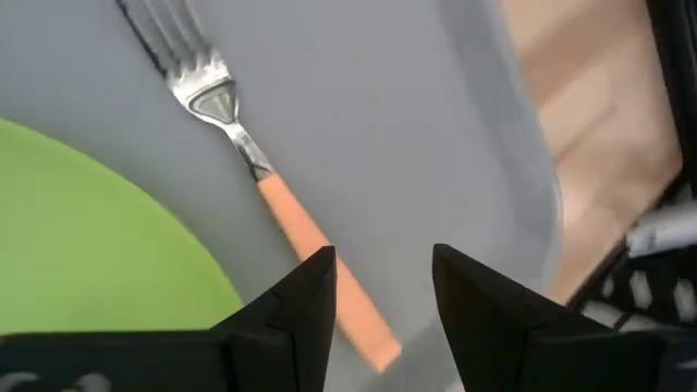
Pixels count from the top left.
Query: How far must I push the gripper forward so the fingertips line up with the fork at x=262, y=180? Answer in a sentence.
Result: In the pointing direction, the distance still to close between the jaws and the fork at x=262, y=180 is 5.5 cm.
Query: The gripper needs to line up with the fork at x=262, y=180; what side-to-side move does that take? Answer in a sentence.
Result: Seen from the wrist camera, the fork at x=262, y=180 is offset from the fingertips by 5.0 cm left.
